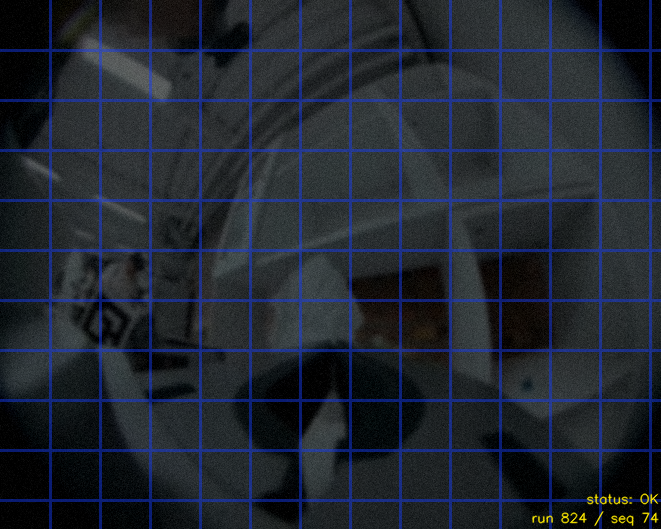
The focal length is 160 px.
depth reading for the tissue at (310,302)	13.0 cm
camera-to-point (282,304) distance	14.5 cm
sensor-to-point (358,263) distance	34.5 cm
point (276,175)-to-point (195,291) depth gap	136.6 cm
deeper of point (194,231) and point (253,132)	point (194,231)
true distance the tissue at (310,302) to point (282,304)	3.4 cm
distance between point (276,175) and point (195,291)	239.1 cm
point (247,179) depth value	62.6 cm
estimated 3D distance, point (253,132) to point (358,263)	189.7 cm
